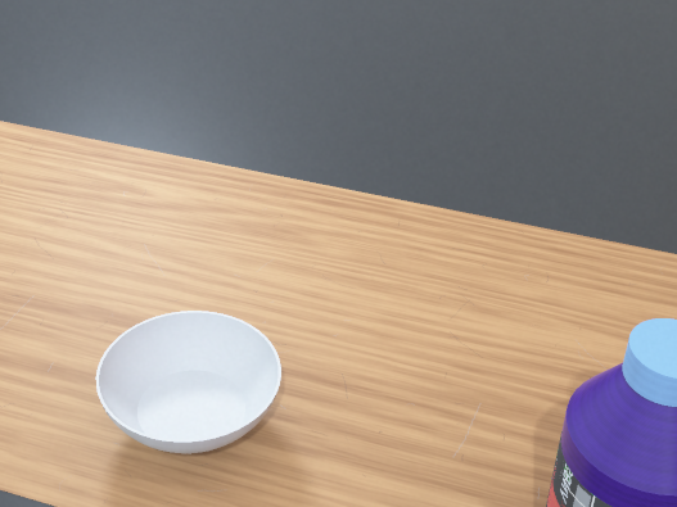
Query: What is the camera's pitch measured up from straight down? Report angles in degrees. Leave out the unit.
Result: 51
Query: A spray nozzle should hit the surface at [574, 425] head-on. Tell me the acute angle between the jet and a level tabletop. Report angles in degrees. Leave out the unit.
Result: 32
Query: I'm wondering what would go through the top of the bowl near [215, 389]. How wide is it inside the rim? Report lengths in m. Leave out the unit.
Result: 0.081
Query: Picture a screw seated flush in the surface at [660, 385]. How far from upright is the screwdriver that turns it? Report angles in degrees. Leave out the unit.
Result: 90
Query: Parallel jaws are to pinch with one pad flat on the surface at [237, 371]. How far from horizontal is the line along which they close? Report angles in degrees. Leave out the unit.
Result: 45
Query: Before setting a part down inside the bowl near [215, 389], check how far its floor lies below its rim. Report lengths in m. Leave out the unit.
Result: 0.024
